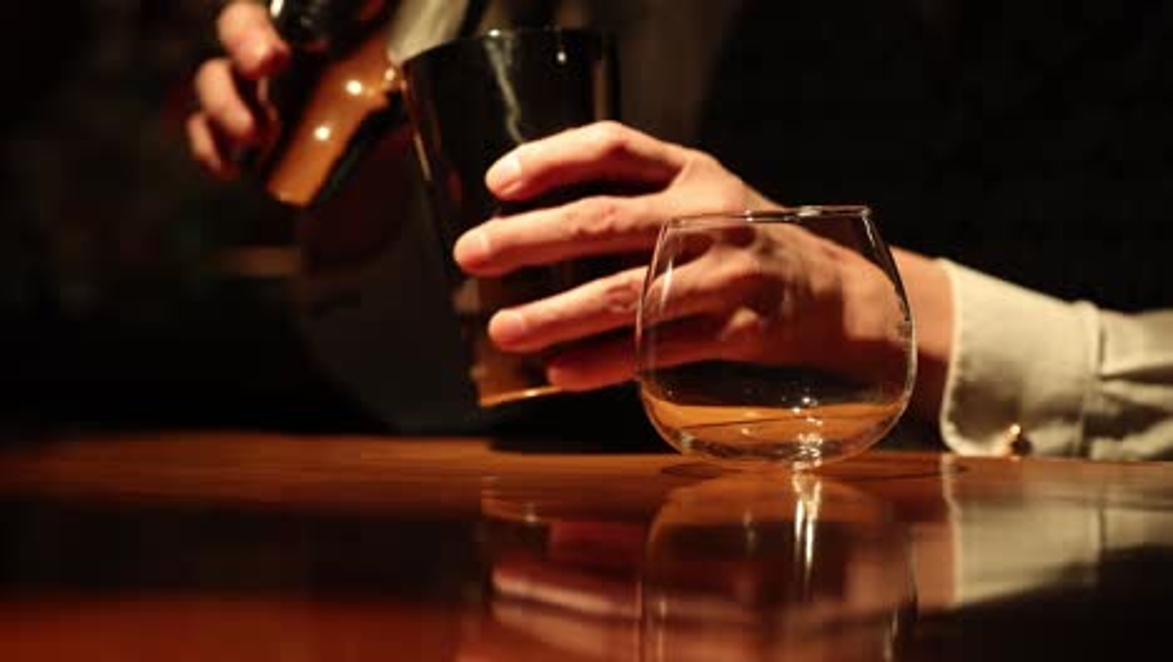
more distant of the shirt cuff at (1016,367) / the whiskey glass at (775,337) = The shirt cuff
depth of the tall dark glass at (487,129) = 86 centimetres
